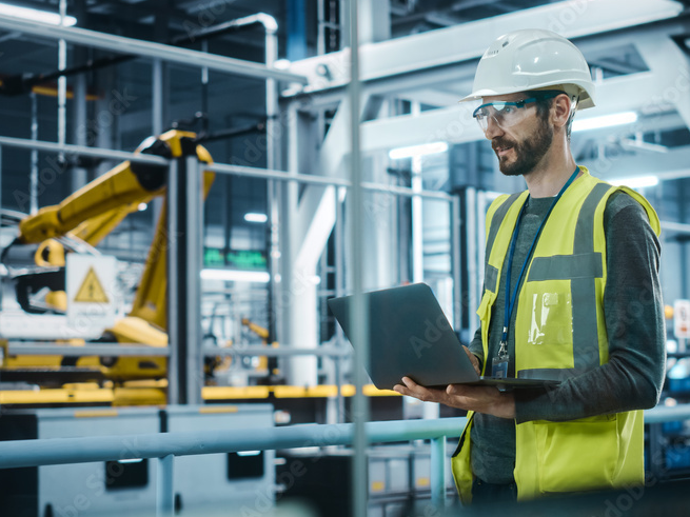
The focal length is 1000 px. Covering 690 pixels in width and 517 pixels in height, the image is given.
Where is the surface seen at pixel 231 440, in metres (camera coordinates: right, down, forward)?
(-0.28, 0.45, 2.49)

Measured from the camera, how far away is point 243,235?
26.5 metres

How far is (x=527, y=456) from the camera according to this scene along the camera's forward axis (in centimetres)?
185

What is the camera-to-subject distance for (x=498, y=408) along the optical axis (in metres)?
1.79

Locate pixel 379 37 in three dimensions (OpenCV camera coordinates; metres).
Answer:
(0.34, -2.16, 9.81)

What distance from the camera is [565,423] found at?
182 centimetres

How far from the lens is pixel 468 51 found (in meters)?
8.67

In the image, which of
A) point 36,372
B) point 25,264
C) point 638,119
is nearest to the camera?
point 36,372

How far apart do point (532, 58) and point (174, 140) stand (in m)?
5.38

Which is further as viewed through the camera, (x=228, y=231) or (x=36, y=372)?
(x=228, y=231)

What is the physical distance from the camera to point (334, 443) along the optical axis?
2.60 m

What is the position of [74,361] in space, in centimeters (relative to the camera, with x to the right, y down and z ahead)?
(-228, 87, 845)

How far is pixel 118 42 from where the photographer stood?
7.79 m

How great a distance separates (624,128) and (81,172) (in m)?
7.86

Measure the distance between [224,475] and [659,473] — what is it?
158 inches

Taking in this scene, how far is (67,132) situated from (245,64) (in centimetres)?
979

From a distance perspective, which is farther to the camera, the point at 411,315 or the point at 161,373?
the point at 161,373

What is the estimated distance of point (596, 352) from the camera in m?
1.80

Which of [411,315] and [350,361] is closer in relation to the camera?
[411,315]

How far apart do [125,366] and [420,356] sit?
614 centimetres

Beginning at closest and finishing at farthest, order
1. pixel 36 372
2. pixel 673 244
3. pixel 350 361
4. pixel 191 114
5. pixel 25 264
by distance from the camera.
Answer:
1. pixel 36 372
2. pixel 350 361
3. pixel 25 264
4. pixel 191 114
5. pixel 673 244

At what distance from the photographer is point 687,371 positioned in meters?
12.3

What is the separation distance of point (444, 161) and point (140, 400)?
14.1 metres
